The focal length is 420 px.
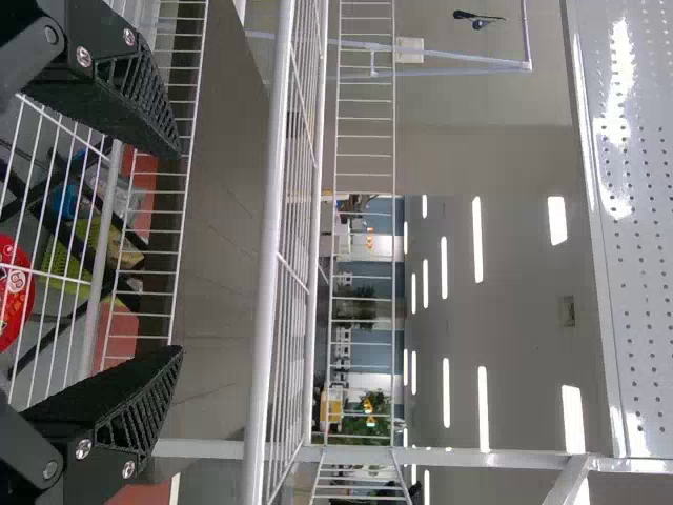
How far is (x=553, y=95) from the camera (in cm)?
162.3

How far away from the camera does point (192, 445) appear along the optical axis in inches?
18.27

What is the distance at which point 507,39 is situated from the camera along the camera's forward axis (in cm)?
168.8

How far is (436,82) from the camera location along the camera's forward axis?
1.669 meters

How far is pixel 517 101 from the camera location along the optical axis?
5.343 feet

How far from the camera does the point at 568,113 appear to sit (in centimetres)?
159.8

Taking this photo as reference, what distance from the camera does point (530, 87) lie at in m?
1.636

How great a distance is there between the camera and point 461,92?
5.421ft
